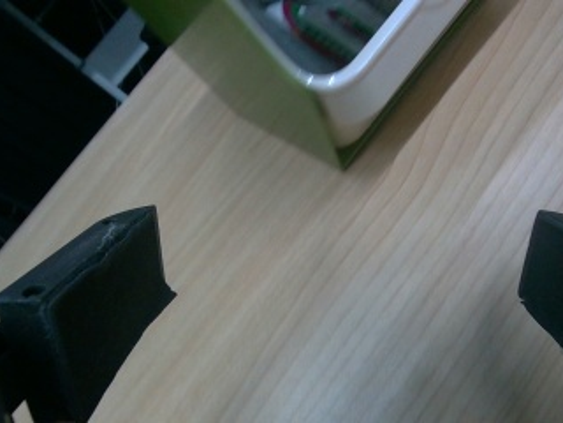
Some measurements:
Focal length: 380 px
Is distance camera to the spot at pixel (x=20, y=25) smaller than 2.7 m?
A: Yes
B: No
A
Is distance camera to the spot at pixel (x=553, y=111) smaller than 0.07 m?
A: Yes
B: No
B
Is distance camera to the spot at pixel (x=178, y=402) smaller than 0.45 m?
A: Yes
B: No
A
